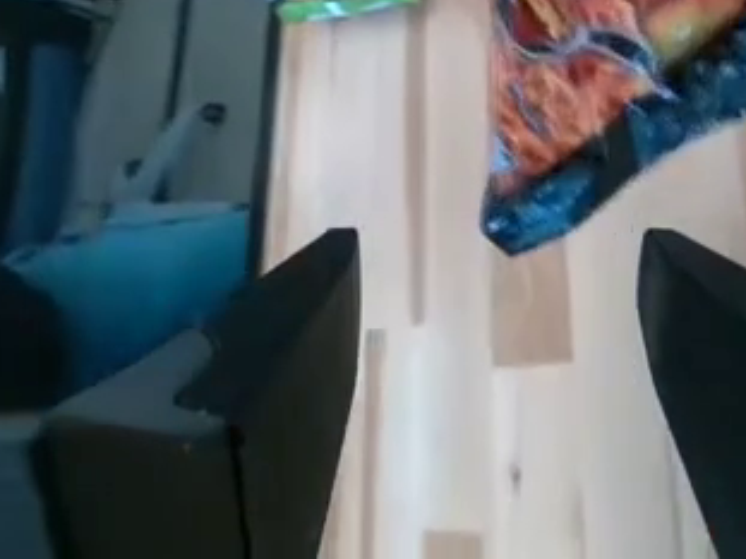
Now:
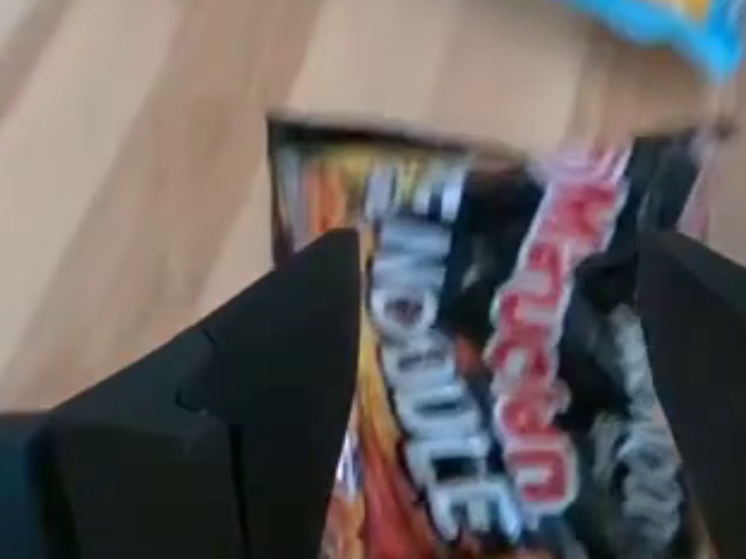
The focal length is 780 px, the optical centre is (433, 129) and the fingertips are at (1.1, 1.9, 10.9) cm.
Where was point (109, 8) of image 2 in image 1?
[443, 43]
